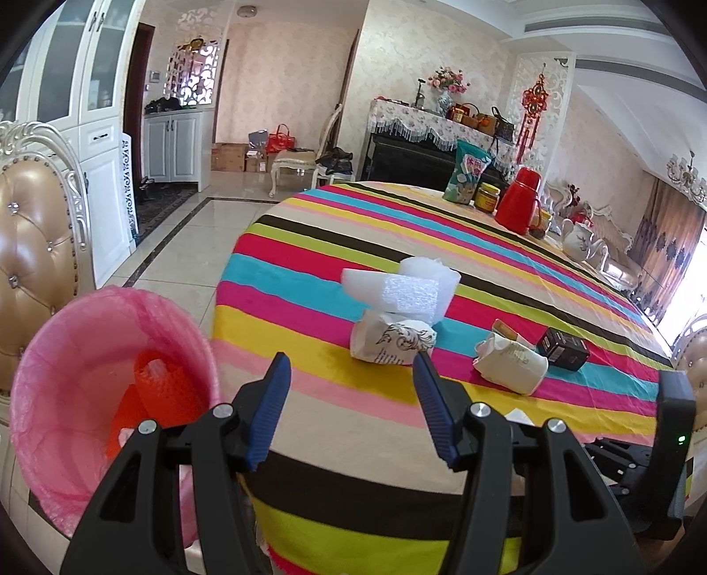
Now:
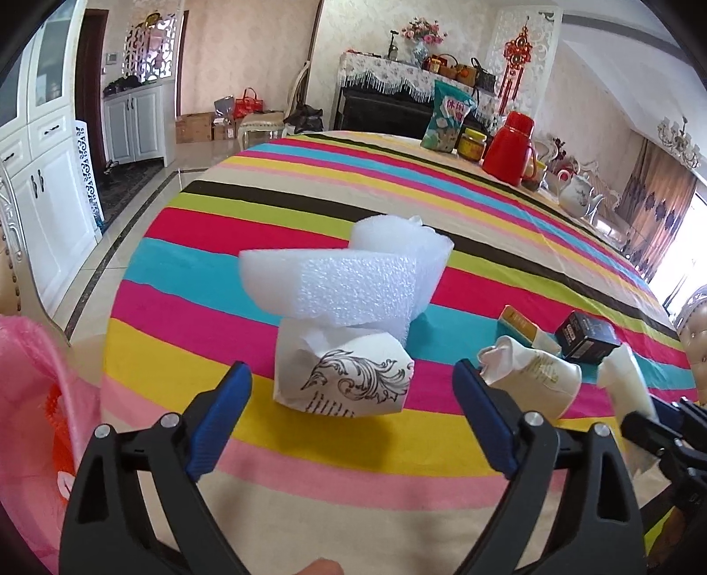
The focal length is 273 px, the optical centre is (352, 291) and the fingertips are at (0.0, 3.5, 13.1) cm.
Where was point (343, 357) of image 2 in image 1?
[400, 326]
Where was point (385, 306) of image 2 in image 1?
[421, 305]
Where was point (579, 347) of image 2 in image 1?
[553, 352]
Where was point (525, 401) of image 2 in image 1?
[505, 374]
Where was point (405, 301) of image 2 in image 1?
[431, 305]
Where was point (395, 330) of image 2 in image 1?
[426, 320]
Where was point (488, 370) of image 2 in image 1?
[481, 353]
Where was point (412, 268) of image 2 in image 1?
[436, 286]
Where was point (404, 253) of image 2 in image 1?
[432, 278]
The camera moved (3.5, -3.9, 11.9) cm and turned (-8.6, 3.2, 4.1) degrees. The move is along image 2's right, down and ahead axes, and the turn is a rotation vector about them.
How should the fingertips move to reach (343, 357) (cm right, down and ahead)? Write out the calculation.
Match in image 1: (400, 326)
Lens distortion: small
Without the rotation = (400, 326) rotated by (8.6, -3.2, -4.1) degrees = (385, 282)
Shift in y = 282 − 357 = -75 px
Pixels from centre = 282 − 291 = -9 px
Depth = (focal length × move down − pixels from centre × move ahead) ÷ shift = (273 × (-3.9) − (-9) × 11.9) ÷ (-75) = (-1064.7 − (-107.1)) ÷ (-75) = -957.6 ÷ (-75) = 12.8 cm
Right of the camera = (x − centre x) × depth ÷ focal length = (343 − 352) × 12.8 ÷ 273 = -0.4 cm
Down from the camera = (y − centre y) × depth ÷ focal length = (357 − 291) × 12.8 ÷ 273 = 3.1 cm
Offset = (right, down, depth) − fingertips = (-0.4, 3.1, 12.8) − (0.0, 3.5, 13.1) = (-0.4, -0.4, -0.3) cm
Would closing now pinch that exact spot? yes
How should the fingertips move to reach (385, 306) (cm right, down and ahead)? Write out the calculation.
Match in image 1: (421, 305)
Lens distortion: small
Without the rotation = (421, 305) rotated by (8.6, -3.2, -4.1) degrees = (405, 260)
Shift in y = 260 − 306 = -46 px
Pixels from centre = 260 − 291 = -31 px
Depth = (focal length × move down − pixels from centre × move ahead) ÷ shift = (273 × (-3.9) − (-31) × 11.9) ÷ (-46) = (-1064.7 − (-368.9)) ÷ (-46) = -695.8 ÷ (-46) = 15.1 cm
Right of the camera = (x − centre x) × depth ÷ focal length = (385 − 352) × 15.1 ÷ 273 = 1.8 cm
Down from the camera = (y − centre y) × depth ÷ focal length = (306 − 291) × 15.1 ÷ 273 = 0.8 cm
Offset = (right, down, depth) − fingertips = (1.8, 0.8, 15.1) − (0.0, 3.5, 13.1) = (1.8, -2.7, 2.0) cm
Would closing now pinch that exact spot? no
